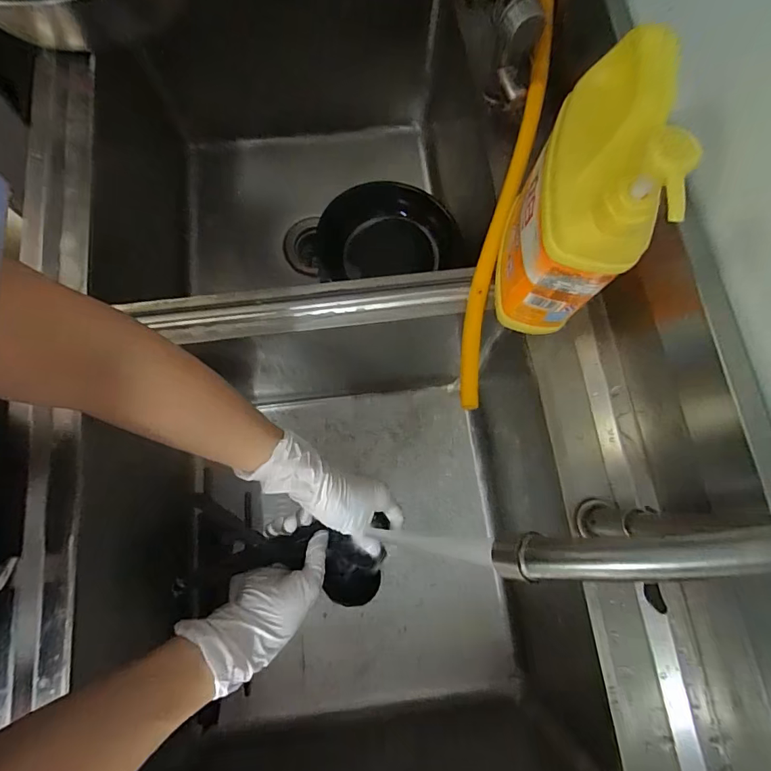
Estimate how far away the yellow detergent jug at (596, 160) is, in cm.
35.4
